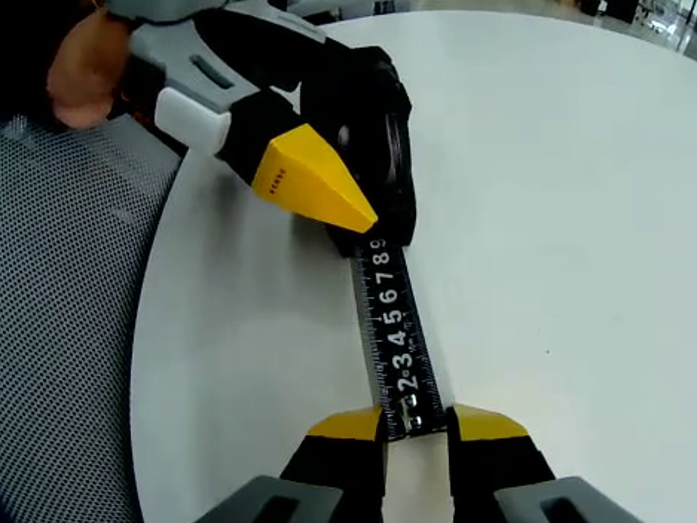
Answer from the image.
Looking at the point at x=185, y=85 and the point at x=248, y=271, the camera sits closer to the point at x=185, y=85.
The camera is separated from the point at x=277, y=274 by 6.8 inches.
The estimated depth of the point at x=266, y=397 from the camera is 5.5 inches.
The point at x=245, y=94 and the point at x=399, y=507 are 6.9 inches apart.
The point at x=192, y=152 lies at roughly 10.2 inches from the camera.
